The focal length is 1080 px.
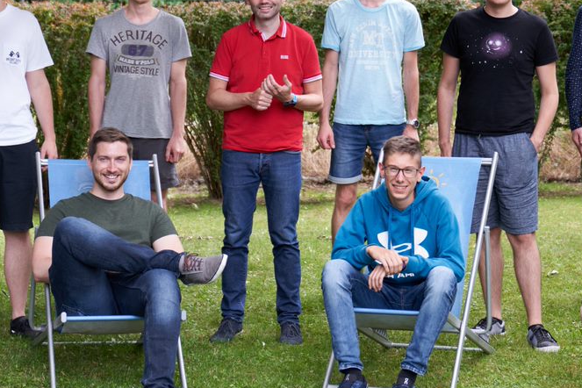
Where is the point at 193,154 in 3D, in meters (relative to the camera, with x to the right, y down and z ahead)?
(-0.94, -0.39, 10.44)

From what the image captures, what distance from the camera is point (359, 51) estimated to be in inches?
228

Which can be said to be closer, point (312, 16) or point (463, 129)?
point (463, 129)

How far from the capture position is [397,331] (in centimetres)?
597

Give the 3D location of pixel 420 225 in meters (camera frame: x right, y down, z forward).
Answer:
(0.59, 0.14, 4.93)

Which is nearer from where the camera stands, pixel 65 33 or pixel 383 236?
pixel 383 236

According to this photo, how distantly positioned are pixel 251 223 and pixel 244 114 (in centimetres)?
57

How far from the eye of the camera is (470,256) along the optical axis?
7.71 m

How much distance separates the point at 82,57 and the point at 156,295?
556 centimetres

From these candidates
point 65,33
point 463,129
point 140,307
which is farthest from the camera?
point 65,33

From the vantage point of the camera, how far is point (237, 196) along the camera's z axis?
5685 millimetres

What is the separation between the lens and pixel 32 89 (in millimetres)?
5835

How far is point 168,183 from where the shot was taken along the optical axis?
5.90m

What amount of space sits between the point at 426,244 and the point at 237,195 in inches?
47.3

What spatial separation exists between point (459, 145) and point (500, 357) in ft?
3.73

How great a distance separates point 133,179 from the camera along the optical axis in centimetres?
554

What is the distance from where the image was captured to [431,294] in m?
4.64

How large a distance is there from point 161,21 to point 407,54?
1353 millimetres

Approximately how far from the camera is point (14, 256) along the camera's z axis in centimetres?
586

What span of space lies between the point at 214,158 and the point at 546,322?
5019mm

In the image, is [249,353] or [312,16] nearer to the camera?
[249,353]

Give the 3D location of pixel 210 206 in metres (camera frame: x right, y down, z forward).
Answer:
(-0.78, 0.12, 10.46)

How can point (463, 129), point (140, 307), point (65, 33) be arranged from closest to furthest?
point (140, 307) < point (463, 129) < point (65, 33)
